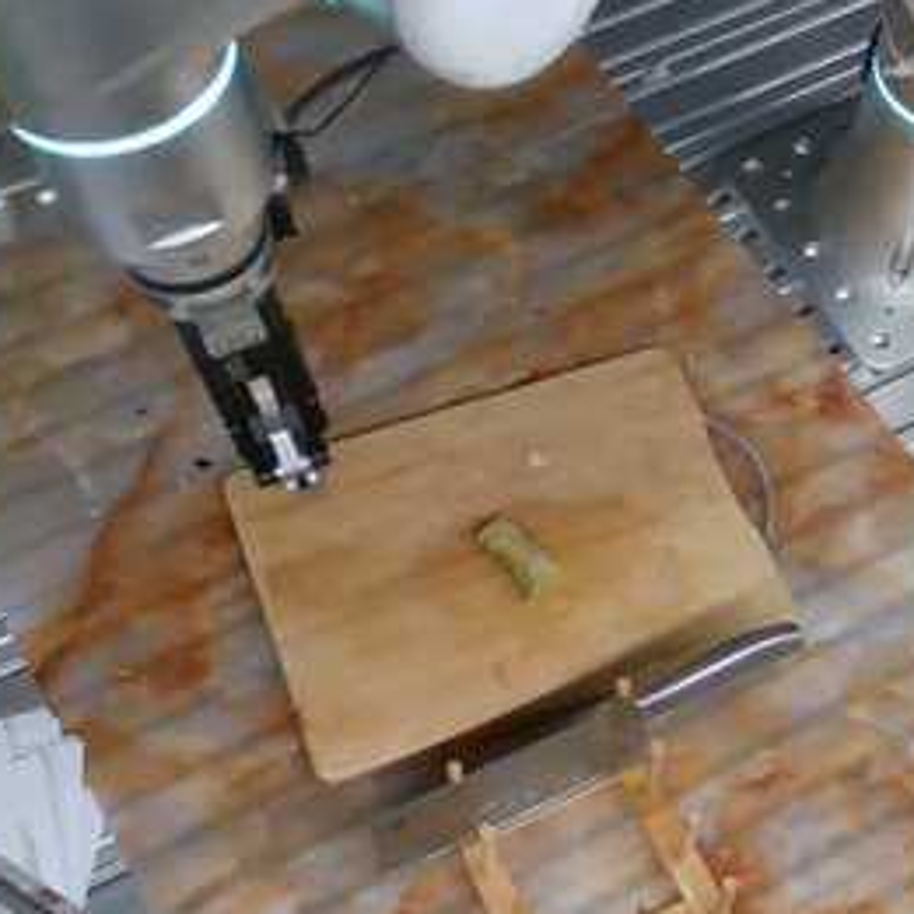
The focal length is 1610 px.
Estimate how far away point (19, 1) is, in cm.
58.5
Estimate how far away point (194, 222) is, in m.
0.69
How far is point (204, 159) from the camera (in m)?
0.67
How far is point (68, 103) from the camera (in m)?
0.63
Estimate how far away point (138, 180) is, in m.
0.67
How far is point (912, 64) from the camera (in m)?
1.06
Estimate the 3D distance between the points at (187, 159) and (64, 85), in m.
0.06
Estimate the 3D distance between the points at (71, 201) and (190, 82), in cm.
8.6
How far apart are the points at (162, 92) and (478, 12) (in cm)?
14.1
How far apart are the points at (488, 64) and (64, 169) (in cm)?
19.7
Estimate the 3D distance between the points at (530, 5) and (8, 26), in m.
0.19
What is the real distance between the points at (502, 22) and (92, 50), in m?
0.16
